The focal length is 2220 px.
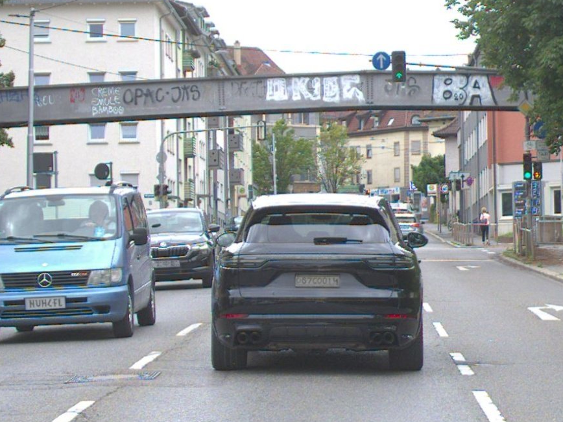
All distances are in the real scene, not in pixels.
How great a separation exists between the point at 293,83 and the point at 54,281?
4900cm

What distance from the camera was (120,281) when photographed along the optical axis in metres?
26.9

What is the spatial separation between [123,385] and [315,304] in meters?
1.82

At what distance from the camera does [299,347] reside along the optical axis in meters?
19.6

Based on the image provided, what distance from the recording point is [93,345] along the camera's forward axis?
2582 cm

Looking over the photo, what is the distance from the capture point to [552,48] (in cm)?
5758

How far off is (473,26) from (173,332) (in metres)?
38.1

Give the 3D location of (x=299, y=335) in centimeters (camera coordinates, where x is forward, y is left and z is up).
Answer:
(1958, -16, -109)

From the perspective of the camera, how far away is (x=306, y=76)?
7510 centimetres

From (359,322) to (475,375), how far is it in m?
1.41

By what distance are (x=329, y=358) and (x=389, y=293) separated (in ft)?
3.00

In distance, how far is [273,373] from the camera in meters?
20.6

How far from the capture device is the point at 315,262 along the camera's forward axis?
19.5 metres

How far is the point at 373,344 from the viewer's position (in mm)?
19663

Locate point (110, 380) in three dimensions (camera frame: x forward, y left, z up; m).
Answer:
(20.08, 1.54, -1.51)

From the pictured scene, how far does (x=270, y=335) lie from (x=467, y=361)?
3.66 meters

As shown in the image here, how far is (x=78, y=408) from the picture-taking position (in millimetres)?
17211

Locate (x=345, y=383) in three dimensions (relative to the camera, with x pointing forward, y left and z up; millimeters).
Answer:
(19507, -563, -1508)
